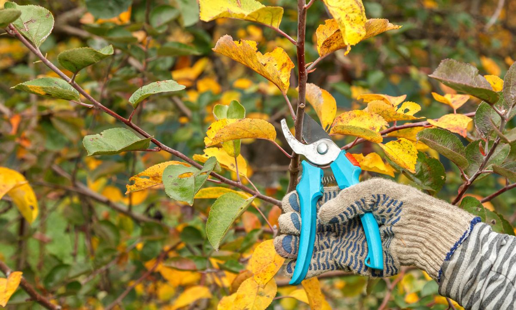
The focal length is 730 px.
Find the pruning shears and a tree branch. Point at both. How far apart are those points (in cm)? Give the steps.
Pruning shears: pixel (315, 191), depth ≈ 87.5 cm
Tree branch: pixel (133, 125), depth ≈ 85.0 cm
Difference in the image plane ≈ 22.7 cm
Depth difference = 87.5 - 85.0 = 2.5 cm
Total distance = √(difference in the image plane² + depth difference²) = √(22.7² + 2.5²) = 22.8 cm
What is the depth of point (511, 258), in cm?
81.8
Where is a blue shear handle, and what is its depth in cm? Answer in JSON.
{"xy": [307, 218], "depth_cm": 86.7}
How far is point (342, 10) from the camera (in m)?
0.73
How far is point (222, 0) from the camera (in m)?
0.76
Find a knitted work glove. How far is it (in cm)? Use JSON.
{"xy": [396, 220], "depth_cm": 88.0}
